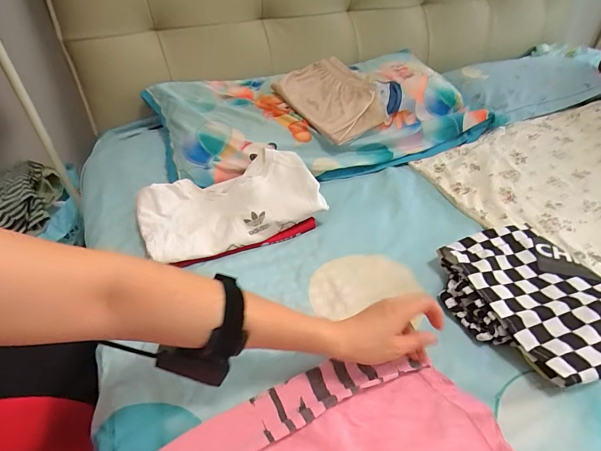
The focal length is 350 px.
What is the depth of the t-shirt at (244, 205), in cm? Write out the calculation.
Opposite edges: (141, 237), (316, 180)
Real size ≈ 32.3 cm
Size in the image = √((316 − 141)² + (237 − 180)²) = 184 px
Distance = focal length × real size ÷ size in the image = 350 × 32.3 ÷ 184 = 61.4 cm
